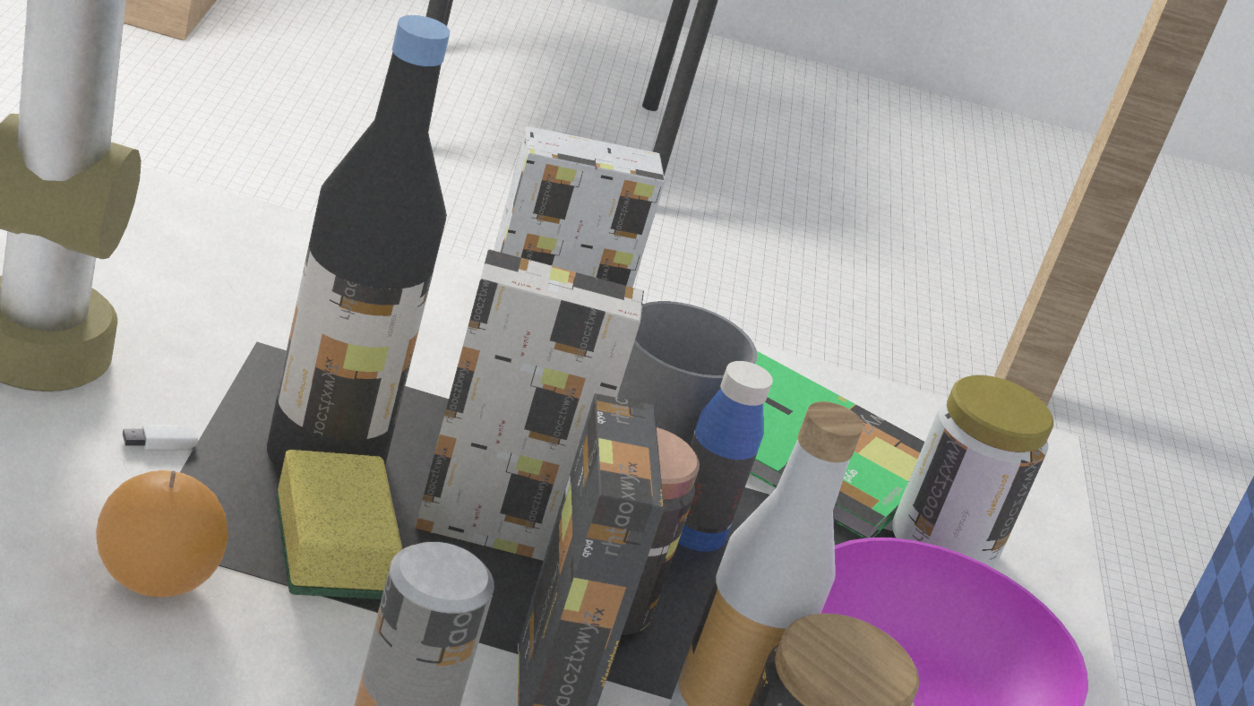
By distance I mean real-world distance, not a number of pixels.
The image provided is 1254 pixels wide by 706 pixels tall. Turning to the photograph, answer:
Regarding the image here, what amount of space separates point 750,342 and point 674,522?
0.21 metres

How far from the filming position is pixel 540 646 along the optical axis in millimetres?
1109

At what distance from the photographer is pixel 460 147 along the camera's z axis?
3170mm

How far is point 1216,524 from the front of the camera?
2807 millimetres

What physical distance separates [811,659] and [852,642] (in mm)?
32

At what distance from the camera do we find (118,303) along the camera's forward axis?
138.5 centimetres

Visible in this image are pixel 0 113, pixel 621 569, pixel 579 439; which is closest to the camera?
pixel 621 569

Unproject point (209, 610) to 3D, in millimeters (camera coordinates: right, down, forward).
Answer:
(-235, 145, 1148)

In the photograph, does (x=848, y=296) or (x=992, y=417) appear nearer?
(x=992, y=417)

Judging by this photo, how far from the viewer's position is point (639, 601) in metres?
1.20

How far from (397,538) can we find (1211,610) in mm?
1548

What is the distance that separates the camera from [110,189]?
47.88 inches

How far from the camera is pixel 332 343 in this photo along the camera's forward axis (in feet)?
3.98

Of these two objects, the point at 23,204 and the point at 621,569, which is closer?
the point at 621,569

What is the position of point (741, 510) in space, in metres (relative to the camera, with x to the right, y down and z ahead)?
(0.077, 0.106, 1.370)

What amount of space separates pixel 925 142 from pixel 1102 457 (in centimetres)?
96.0

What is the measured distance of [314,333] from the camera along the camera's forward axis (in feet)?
3.99

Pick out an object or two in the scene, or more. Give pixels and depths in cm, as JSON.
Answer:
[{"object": "box", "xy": [524, 400], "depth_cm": 120.7}, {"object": "sponge", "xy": [336, 524], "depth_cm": 118.0}]
